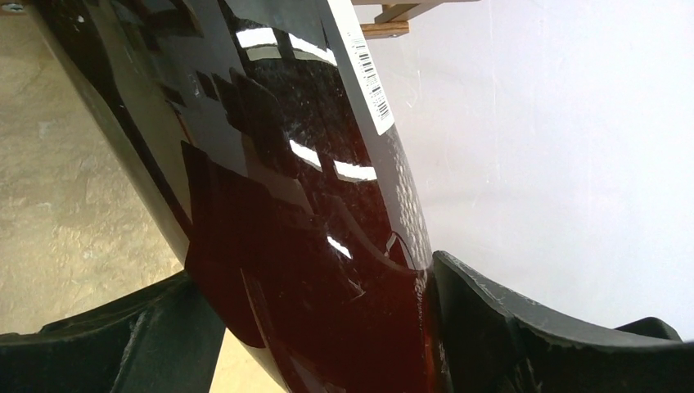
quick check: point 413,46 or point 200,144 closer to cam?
point 200,144
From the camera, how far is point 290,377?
3.6 inches
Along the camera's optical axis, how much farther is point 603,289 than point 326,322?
10.9 inches
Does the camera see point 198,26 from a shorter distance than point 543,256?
yes
